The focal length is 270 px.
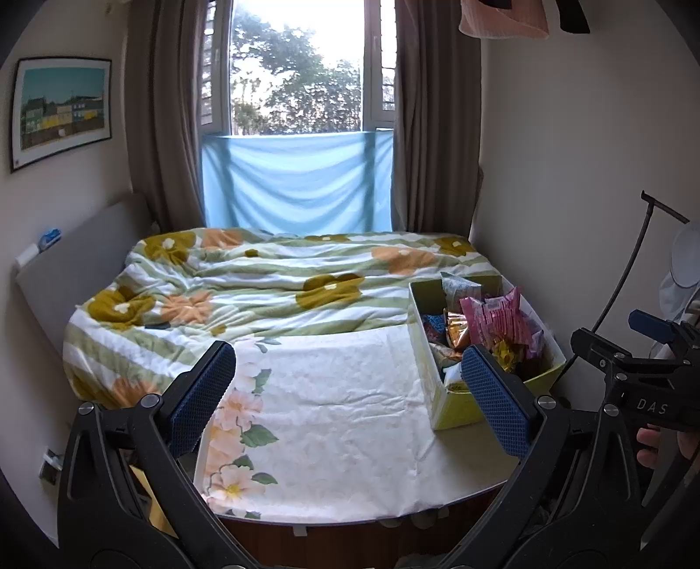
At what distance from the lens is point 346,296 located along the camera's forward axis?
1.155m

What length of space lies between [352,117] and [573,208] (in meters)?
1.393

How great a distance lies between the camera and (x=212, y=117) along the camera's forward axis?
1.423m

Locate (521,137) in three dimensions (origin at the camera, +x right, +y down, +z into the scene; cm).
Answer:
(85.2, -65.1, 102.5)

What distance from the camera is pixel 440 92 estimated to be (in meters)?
1.278

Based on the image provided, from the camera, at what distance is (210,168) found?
61.19 inches

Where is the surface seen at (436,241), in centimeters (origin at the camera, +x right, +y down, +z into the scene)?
(55.2, -17.1, 165.8)

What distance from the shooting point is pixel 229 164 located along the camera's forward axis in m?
1.575

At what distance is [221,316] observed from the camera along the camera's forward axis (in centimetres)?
105.6

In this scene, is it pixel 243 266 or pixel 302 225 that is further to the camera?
pixel 302 225

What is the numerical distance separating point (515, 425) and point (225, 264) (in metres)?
1.445

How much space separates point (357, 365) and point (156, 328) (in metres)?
0.911

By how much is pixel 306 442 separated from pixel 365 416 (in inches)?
5.15

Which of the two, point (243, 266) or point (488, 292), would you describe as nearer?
point (488, 292)

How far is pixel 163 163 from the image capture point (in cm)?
128.6

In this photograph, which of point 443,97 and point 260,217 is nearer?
point 443,97

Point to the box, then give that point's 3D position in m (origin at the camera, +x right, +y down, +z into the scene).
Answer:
(454, 409), at (0.183, 0.246, 0.400)

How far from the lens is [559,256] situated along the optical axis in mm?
890
